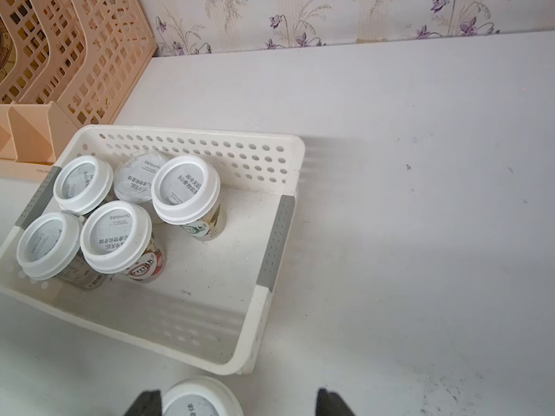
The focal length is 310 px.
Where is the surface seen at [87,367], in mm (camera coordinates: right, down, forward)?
(-204, 159, 301)

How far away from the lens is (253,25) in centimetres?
54.9

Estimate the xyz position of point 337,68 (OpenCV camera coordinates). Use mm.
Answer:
(82, -187, 487)

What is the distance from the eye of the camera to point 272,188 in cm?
37.8

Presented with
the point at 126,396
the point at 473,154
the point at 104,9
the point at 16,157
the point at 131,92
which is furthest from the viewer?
the point at 131,92

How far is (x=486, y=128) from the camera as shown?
392 millimetres

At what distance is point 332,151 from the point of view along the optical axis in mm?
408

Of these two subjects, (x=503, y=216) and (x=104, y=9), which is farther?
(x=104, y=9)

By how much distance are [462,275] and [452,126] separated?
17.4 centimetres

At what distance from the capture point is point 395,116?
42.2 centimetres

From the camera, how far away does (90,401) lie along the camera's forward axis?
28.3 cm

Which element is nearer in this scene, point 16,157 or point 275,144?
point 275,144

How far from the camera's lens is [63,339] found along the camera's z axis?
0.321 meters

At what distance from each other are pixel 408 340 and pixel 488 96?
0.292 metres

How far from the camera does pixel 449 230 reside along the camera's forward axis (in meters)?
0.333

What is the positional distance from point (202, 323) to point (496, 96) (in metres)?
0.411

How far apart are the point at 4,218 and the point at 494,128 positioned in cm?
66.4

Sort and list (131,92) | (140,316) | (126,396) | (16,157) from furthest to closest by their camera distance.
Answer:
1. (131,92)
2. (16,157)
3. (140,316)
4. (126,396)

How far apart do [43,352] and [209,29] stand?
0.534 metres

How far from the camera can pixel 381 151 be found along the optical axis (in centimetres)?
39.6

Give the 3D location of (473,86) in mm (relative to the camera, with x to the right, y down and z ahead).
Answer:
(230, -134, 427)

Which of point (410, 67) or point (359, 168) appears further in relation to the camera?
point (410, 67)

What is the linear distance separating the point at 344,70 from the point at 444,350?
36.2 centimetres
